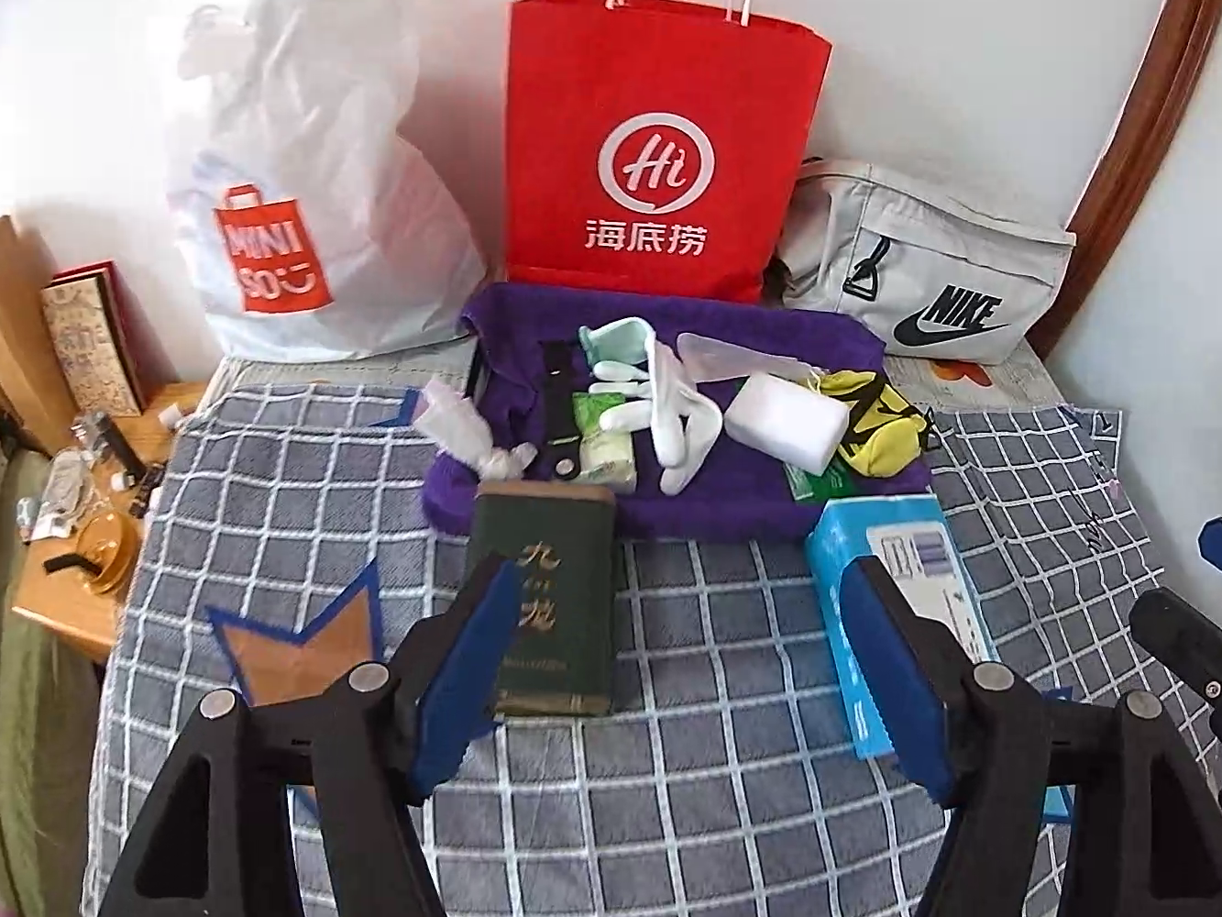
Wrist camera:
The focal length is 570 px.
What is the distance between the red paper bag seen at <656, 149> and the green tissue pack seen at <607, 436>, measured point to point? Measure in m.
Around 0.214 m.

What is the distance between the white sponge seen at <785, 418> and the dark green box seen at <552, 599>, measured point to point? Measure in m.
Around 0.215 m.

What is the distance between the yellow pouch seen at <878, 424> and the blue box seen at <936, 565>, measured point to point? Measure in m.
Around 0.128 m.

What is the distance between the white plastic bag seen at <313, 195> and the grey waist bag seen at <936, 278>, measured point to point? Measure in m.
Around 0.515 m.

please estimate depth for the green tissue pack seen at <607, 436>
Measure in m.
About 0.378 m.

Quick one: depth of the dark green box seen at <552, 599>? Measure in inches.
Around 10.4 in.

